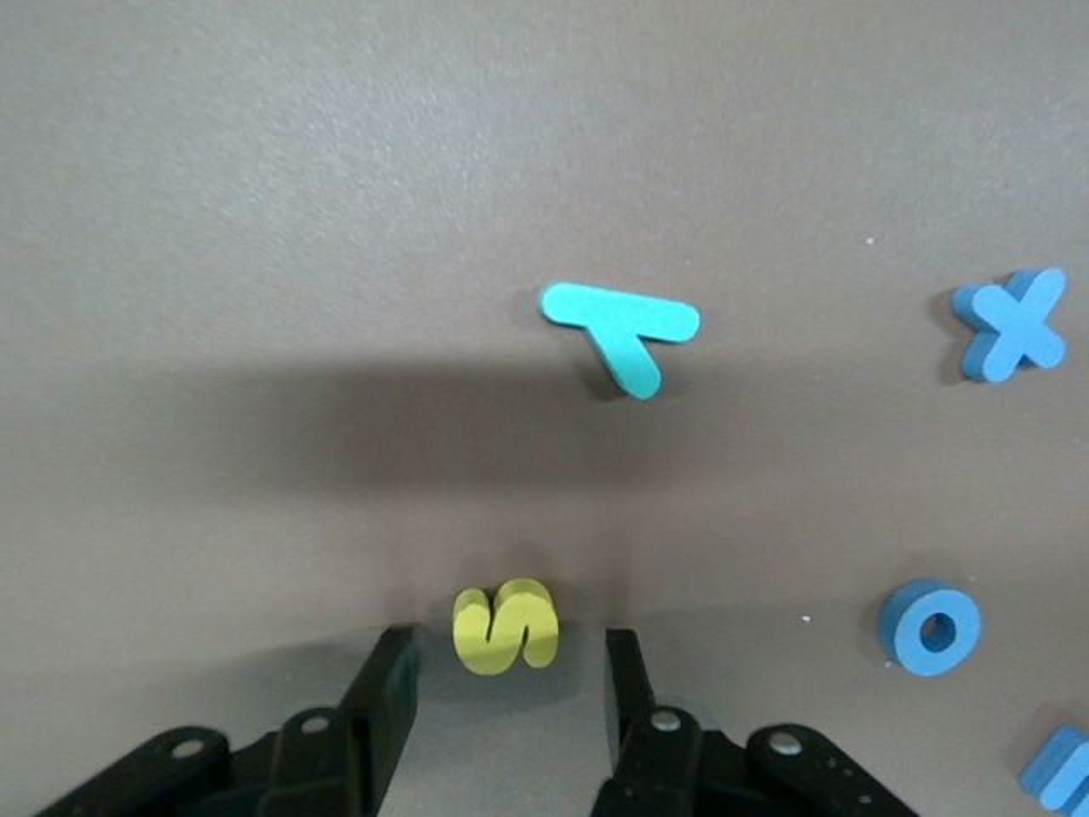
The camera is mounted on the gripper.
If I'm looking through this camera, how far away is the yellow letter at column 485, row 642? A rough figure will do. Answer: Approx. 0.15 metres.
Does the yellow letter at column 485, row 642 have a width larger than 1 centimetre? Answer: Yes.
